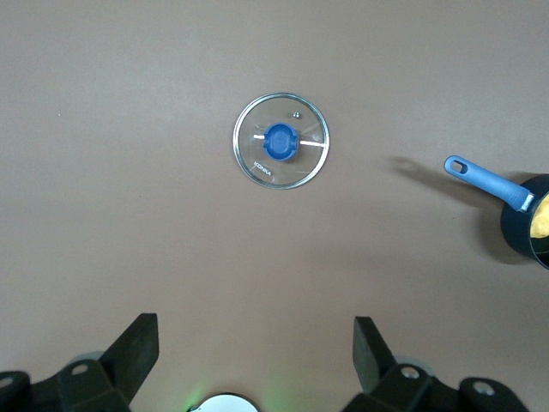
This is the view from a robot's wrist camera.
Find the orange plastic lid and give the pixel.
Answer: No orange plastic lid in view, so I can't say.
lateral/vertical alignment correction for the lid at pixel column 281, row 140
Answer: right by 0.7 inches, up by 5.6 inches
